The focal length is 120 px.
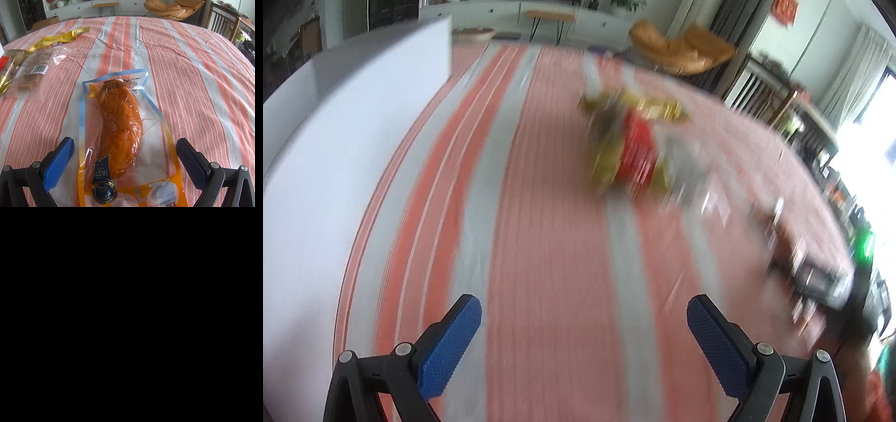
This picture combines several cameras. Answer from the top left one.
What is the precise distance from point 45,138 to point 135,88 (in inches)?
4.89

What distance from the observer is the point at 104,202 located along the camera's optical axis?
76mm

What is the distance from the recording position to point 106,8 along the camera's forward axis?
191.9 cm

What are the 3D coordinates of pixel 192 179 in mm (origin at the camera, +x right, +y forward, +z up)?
(49, 70, -57)

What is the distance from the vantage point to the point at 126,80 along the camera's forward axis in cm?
16.1

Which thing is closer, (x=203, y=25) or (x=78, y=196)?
(x=78, y=196)

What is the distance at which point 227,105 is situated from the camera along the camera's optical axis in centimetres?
13.9

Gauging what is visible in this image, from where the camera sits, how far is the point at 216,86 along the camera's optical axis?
0.526 feet

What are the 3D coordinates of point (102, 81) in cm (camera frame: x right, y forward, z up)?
(-3.3, 15.8, 2.9)

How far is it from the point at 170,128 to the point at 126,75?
0.307ft

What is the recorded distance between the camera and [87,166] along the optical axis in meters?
0.098

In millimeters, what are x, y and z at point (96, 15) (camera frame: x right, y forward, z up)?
(-634, 2044, 1864)

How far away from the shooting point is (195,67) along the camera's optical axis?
18.6 cm

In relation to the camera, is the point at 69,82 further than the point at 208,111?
Yes

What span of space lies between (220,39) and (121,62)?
430 millimetres

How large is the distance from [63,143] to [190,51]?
0.274m

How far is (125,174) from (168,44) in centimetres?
25.0

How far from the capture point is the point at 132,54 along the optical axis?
20.2cm

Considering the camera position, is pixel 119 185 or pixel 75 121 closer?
pixel 119 185

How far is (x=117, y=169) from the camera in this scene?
8.8cm

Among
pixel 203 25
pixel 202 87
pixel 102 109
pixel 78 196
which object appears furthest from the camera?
pixel 203 25

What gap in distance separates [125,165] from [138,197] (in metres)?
0.033

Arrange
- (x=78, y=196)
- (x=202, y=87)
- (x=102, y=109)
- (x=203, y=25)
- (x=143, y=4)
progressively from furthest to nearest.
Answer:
(x=143, y=4), (x=203, y=25), (x=202, y=87), (x=102, y=109), (x=78, y=196)
